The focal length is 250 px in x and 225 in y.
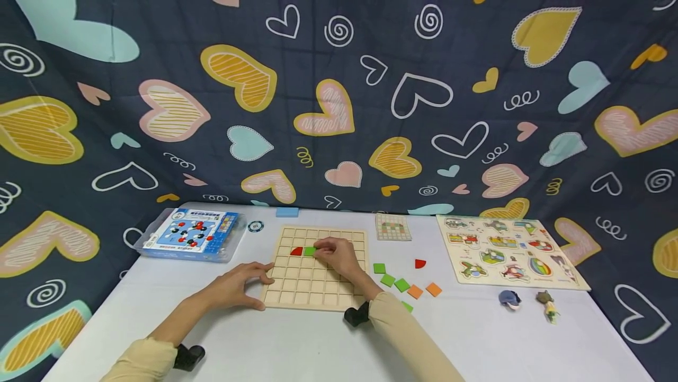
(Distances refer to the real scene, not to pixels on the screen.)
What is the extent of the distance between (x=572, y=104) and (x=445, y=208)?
35.6 centimetres

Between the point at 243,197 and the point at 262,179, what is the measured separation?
0.098 m

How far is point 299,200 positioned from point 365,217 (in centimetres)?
18.6

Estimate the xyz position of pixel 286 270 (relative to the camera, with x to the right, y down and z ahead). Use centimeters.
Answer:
(-12.4, 19.2, 54.9)

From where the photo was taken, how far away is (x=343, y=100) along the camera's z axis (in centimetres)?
47.4

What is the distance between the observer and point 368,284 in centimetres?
46.2

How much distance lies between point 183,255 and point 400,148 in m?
0.533

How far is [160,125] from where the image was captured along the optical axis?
474 mm

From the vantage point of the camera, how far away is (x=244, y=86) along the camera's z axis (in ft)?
1.512

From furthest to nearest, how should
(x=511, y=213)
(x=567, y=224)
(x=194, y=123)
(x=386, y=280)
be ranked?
(x=511, y=213)
(x=567, y=224)
(x=386, y=280)
(x=194, y=123)

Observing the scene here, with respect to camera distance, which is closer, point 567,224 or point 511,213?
point 567,224

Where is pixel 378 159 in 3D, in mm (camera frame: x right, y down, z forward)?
(79, -80, 562)

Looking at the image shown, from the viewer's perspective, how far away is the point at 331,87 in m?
0.458

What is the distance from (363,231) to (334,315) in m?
0.230

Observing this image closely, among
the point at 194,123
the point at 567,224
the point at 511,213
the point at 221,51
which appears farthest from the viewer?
the point at 511,213

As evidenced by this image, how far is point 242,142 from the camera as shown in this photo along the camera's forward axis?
54.2cm

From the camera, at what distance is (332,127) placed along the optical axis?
513 mm

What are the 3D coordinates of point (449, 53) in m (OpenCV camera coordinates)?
(0.170, -0.243, 0.401)

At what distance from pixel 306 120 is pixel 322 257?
322 mm

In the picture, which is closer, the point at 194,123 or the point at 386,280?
the point at 194,123

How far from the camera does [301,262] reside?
565 millimetres

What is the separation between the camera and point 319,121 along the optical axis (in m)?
0.505
